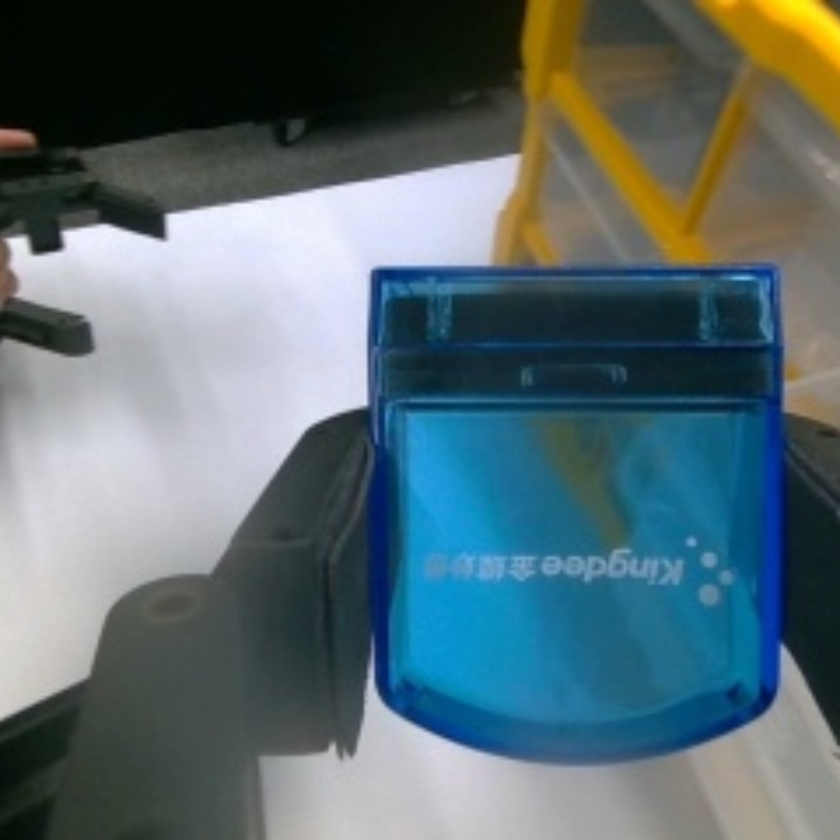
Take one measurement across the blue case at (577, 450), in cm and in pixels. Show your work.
True size ≈ 5.4 cm
Opposite edges: (577, 271), (577, 761)
Apparent size = 761 − 271 = 490 px
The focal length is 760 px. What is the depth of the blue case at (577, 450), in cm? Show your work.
Depth = focal length × true size ÷ apparent size = 760 × 5.4 ÷ 490 = 8.4 cm
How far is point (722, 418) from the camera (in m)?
0.085
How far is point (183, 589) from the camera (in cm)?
6.9
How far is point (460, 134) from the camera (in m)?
1.752
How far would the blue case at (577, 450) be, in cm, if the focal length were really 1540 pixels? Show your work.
Depth = focal length × true size ÷ apparent size = 1540 × 5.4 ÷ 490 = 17.0 cm
